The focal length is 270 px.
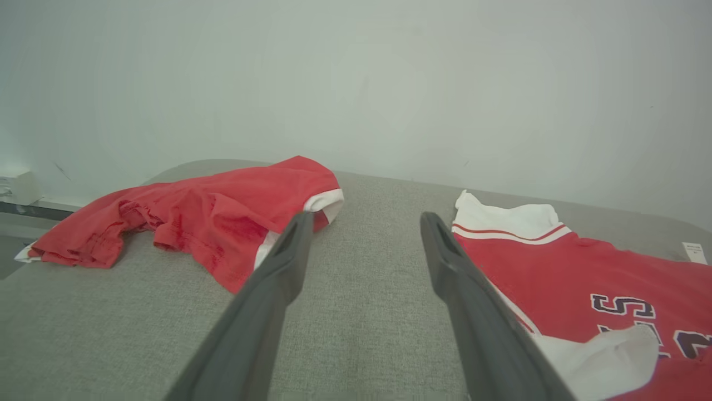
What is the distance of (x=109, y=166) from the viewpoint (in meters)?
0.679

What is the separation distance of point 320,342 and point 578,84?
70.2 centimetres

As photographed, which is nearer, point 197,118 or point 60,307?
point 60,307

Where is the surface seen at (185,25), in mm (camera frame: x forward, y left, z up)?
(533, 337, 336)

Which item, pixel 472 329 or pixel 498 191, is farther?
pixel 498 191

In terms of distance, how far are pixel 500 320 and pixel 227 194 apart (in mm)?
285

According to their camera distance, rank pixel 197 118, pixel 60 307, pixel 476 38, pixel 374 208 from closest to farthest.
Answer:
pixel 60 307 < pixel 374 208 < pixel 476 38 < pixel 197 118

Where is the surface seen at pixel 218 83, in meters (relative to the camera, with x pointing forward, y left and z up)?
(0.581, 0.290, 0.235)

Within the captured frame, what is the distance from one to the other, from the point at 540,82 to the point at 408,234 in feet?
1.622

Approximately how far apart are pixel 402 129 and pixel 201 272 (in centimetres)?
49.2

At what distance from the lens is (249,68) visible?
1.855 ft

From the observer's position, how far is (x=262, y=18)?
52.5cm

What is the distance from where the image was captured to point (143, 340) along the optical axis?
19.2 cm

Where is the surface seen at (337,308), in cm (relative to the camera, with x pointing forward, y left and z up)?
(22.5, 1.3, -9.6)

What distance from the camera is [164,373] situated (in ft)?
0.577

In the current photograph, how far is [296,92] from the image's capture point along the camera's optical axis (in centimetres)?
58.4

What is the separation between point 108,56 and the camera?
22.13 inches

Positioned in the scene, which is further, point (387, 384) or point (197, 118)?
point (197, 118)

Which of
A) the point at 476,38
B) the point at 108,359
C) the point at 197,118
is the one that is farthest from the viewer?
the point at 197,118

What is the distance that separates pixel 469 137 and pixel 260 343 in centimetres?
64.2

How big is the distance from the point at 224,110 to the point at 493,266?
0.602 metres

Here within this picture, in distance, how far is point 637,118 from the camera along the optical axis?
0.581 meters

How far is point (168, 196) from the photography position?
0.274m
